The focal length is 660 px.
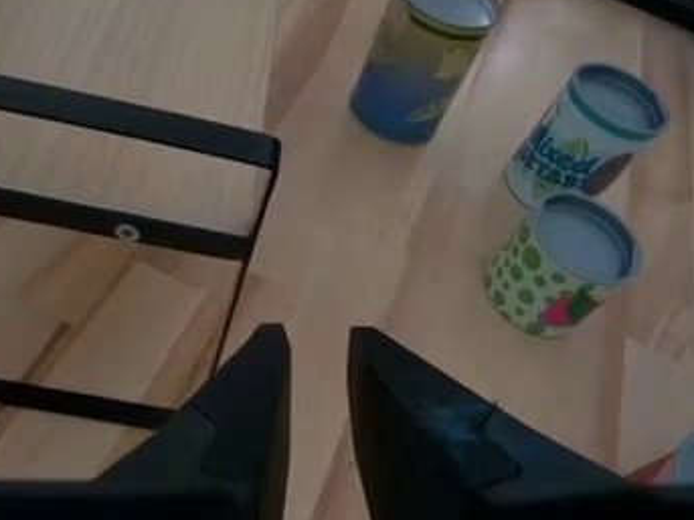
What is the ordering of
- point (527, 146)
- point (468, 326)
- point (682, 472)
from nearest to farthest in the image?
point (682, 472) < point (468, 326) < point (527, 146)

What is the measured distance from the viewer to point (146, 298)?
0.334 meters

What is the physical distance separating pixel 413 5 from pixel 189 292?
0.214m

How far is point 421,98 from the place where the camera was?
0.433m

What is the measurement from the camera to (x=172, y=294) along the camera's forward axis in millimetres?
340

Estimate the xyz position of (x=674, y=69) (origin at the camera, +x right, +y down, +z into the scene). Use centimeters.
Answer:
(30.5, -17.9, 64.9)

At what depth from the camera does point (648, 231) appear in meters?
0.490

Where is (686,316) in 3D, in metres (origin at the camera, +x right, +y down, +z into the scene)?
(0.216, 0.036, 0.448)

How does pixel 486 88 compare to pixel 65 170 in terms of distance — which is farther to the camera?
pixel 486 88

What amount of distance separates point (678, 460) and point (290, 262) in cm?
21.1

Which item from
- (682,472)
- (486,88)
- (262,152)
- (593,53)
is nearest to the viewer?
(262,152)

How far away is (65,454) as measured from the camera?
0.278 metres

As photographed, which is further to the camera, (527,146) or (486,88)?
(486,88)

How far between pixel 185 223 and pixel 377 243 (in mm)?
230

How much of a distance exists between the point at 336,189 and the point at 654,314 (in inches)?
8.54

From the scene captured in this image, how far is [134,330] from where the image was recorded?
322 millimetres

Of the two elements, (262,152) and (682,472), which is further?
(682,472)

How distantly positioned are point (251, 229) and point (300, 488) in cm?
16.1

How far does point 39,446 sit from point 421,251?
0.242m

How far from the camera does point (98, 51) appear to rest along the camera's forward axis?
0.705ft

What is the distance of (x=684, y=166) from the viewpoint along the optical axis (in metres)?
0.555

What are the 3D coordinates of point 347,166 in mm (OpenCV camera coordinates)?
(-1, -62, 437)

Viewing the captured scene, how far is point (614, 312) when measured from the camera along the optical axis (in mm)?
431
